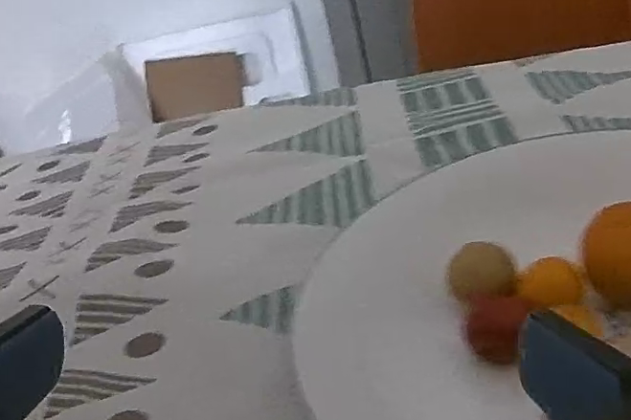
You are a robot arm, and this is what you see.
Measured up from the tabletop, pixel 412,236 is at 2.6 cm.
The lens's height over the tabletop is 18.1 cm.
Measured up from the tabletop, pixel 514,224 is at 1.6 cm.
